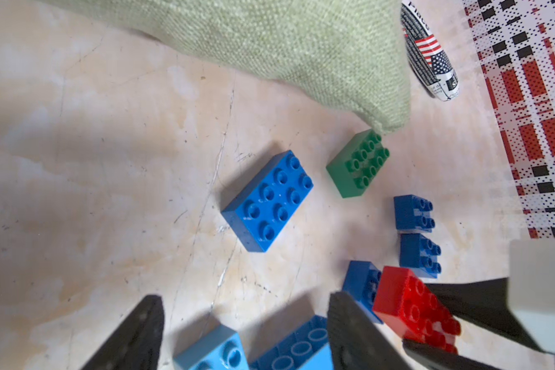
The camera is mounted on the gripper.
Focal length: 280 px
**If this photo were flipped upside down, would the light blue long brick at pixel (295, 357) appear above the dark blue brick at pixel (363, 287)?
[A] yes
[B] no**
A

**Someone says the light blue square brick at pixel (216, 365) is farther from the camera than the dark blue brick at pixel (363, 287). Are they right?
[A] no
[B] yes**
A

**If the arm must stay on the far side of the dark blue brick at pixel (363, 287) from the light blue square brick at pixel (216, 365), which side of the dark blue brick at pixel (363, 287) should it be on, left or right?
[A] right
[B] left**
A

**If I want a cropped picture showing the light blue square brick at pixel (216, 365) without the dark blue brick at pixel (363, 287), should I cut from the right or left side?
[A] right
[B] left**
A

